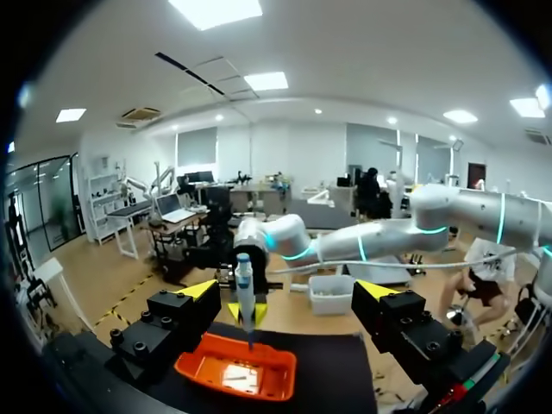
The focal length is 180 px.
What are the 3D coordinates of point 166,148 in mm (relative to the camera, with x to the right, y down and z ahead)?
(-3927, -2219, 4844)

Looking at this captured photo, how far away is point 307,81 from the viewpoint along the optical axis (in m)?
2.279

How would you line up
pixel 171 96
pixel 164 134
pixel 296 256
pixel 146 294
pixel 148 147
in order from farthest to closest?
pixel 164 134, pixel 148 147, pixel 171 96, pixel 146 294, pixel 296 256

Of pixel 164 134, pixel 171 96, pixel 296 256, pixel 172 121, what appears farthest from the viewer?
pixel 164 134

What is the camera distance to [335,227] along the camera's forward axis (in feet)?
5.087

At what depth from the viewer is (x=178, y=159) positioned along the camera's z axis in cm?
520.2

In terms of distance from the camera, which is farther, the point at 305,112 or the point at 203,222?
the point at 305,112

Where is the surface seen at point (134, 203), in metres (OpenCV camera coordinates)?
(-3.990, -0.335, 3.636)

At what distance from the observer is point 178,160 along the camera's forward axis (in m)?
5.208

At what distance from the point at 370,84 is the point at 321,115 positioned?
198.2 cm

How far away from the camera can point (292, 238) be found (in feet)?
1.609

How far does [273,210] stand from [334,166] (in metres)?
2.215

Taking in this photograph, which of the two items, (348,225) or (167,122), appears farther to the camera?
(167,122)

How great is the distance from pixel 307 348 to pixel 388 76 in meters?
2.893

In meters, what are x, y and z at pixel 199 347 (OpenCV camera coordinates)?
(-0.257, 0.397, 0.403)

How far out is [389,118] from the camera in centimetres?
331.9

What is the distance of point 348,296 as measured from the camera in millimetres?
1367

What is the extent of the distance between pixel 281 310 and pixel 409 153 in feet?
18.002

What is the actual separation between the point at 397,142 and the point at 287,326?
17.710 feet

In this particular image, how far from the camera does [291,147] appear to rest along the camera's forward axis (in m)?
4.686

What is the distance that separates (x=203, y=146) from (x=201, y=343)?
5707mm

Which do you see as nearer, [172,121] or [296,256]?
[296,256]

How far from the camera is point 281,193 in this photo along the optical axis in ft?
11.905
